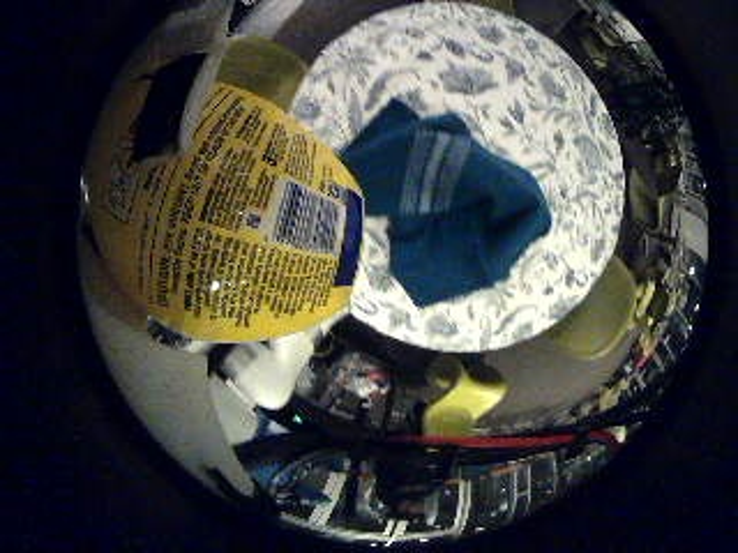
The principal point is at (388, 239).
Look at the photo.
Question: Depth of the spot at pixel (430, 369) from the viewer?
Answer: 1.294 m

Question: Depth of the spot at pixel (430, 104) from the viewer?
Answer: 0.277 m

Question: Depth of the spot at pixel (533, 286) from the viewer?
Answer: 0.320 m

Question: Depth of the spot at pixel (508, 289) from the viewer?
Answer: 0.330 m

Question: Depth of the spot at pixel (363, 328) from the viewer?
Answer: 1.358 m

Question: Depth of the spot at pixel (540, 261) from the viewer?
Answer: 0.307 m

